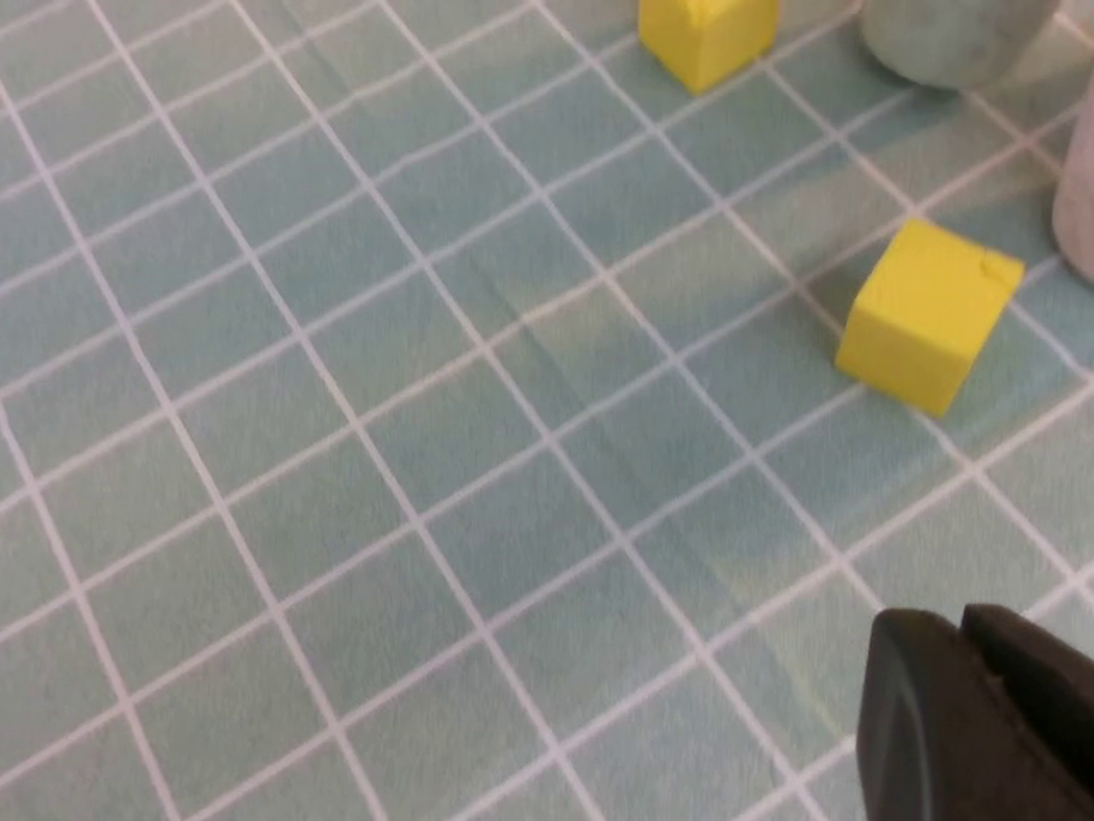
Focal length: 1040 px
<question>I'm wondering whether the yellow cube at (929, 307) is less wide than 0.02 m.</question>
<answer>no</answer>
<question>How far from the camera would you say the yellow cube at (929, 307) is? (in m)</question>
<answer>0.287 m</answer>
